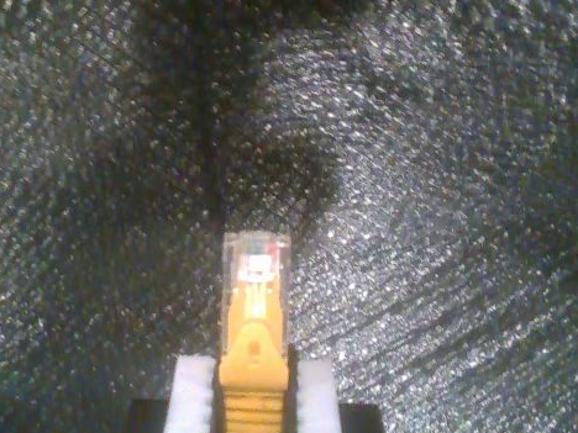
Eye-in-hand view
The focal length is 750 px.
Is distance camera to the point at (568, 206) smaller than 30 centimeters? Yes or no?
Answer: No.
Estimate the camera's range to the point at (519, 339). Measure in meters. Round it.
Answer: Roughly 0.43 meters.
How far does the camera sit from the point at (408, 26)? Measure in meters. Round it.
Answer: Roughly 0.42 meters.
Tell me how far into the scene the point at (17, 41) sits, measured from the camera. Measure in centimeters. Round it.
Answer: Roughly 41 centimeters.
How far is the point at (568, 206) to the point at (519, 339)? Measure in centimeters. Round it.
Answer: Roughly 8 centimeters.
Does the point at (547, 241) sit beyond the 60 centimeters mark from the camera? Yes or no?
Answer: No.
